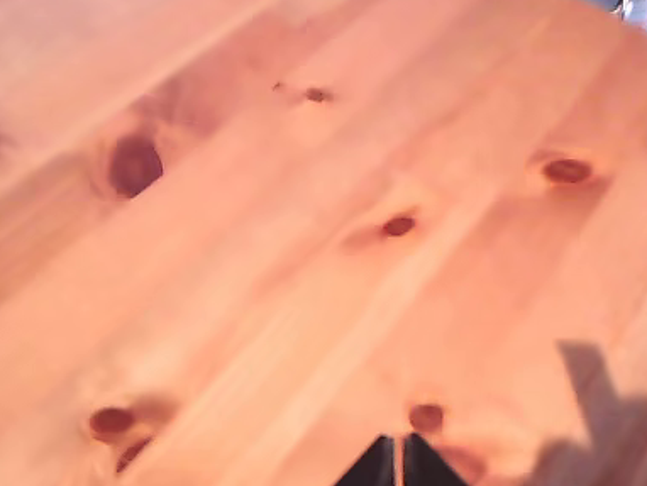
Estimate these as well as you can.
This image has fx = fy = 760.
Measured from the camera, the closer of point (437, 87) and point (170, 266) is point (170, 266).
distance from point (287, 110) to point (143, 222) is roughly 10.7 cm
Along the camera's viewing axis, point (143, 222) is 37.4 cm out.
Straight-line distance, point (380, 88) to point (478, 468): 23.3 cm.
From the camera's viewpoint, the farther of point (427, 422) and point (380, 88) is point (380, 88).
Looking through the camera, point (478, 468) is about 31.0 cm away.
